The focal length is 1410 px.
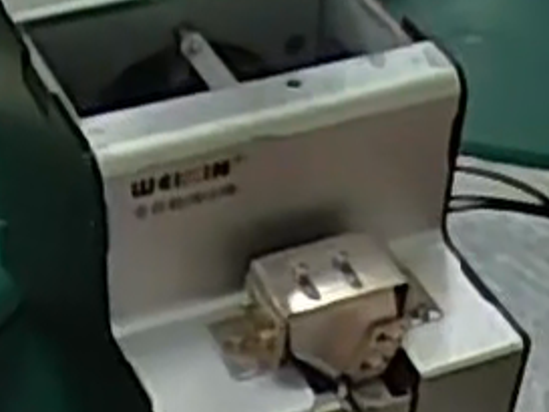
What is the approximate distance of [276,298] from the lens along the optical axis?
42.8 cm

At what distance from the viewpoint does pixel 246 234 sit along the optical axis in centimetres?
45.1

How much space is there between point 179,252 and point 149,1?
0.11 meters

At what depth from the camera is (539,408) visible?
53.2 centimetres

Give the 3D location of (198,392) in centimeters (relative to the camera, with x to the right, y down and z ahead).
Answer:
(-2.3, 5.7, 42.8)

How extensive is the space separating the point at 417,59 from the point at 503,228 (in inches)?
6.91

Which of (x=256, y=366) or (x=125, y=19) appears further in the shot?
(x=125, y=19)

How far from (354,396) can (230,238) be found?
0.06 metres

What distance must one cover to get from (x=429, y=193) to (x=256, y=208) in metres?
0.07

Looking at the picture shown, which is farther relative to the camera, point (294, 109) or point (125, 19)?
point (125, 19)

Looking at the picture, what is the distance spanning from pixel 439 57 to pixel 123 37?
0.12m

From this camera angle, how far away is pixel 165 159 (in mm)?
420

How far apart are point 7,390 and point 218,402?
0.586 feet

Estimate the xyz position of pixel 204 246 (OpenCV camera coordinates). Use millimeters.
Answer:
(-22, 13, 444)

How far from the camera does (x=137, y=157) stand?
0.42m

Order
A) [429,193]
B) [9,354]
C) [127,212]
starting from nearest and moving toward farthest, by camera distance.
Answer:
[127,212] < [429,193] < [9,354]

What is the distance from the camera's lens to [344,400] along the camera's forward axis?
1.431 ft

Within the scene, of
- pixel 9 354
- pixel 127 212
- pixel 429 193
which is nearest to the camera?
pixel 127 212

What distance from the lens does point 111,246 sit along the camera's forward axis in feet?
1.40

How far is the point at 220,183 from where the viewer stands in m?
0.43

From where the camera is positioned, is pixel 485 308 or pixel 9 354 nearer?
pixel 485 308

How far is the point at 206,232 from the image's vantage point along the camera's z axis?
0.44 meters

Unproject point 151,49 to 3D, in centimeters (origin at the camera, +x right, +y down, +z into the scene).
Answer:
(-4.4, -5.6, 50.2)
